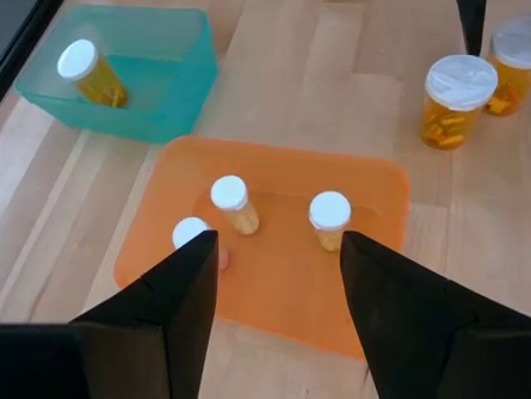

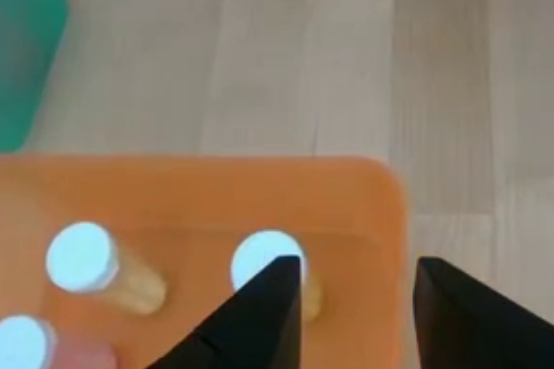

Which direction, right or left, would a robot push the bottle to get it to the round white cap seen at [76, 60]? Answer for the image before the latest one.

Left.

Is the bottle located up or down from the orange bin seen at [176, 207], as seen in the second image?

Down.

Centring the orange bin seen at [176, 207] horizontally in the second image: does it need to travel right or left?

Right.

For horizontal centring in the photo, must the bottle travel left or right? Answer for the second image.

Right.

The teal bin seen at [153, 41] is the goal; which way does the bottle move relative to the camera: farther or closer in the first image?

Farther.

